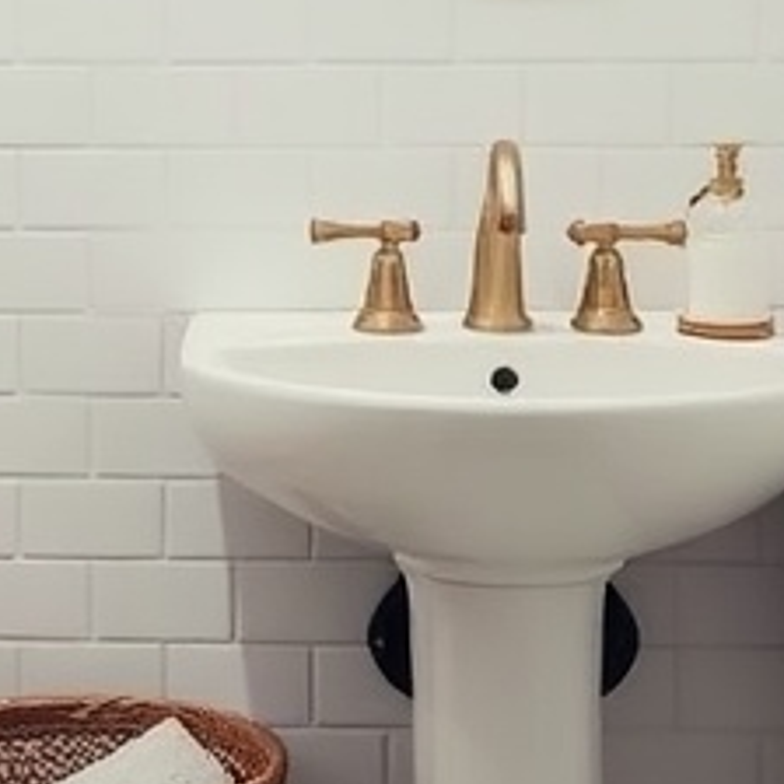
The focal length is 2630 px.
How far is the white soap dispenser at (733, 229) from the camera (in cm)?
242.6
